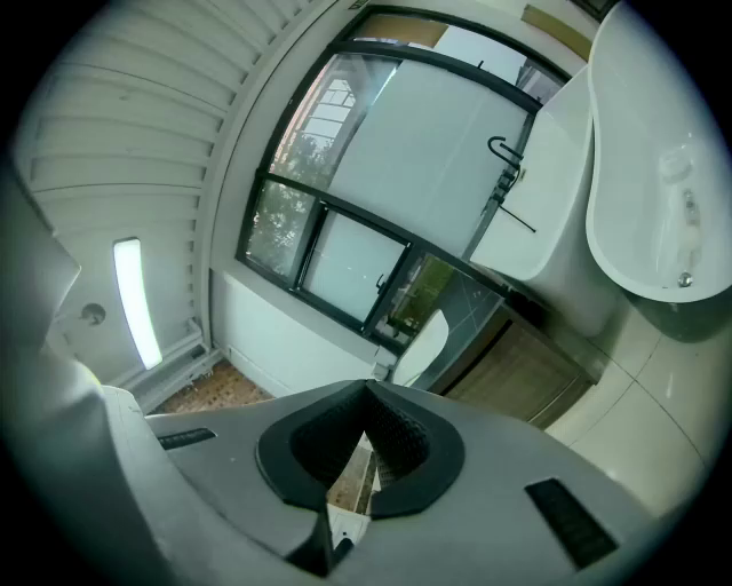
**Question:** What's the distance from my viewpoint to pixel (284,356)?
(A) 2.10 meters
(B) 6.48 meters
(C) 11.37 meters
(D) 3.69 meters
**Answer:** (A) 2.10 meters

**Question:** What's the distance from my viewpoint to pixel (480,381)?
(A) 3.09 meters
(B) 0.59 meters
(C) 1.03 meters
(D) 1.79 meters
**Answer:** (B) 0.59 meters

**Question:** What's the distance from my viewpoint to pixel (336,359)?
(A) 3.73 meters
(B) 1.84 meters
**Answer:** (B) 1.84 meters

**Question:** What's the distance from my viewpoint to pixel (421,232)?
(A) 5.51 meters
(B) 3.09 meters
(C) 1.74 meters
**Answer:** (C) 1.74 meters

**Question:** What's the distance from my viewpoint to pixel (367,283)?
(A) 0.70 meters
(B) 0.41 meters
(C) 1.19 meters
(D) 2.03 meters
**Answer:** (D) 2.03 meters

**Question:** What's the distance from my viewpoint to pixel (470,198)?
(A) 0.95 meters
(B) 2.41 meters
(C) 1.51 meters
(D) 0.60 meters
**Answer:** (C) 1.51 meters

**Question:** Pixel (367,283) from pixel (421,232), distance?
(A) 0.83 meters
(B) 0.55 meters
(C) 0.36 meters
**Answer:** (A) 0.83 meters

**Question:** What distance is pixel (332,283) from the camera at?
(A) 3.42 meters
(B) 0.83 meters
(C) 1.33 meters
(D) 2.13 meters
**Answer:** (D) 2.13 meters

